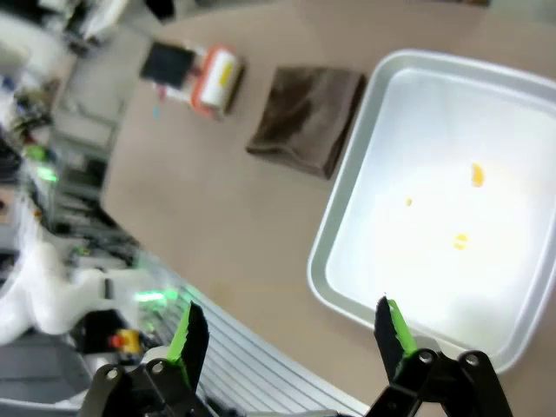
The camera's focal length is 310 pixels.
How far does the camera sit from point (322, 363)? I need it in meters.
0.42 meters.
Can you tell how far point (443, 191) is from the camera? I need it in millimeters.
350 millimeters.
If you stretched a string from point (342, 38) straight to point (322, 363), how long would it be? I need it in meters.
0.50 meters.
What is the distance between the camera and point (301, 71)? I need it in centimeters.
49 centimeters.
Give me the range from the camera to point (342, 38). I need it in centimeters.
46 centimeters.
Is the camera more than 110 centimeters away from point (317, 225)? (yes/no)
No.
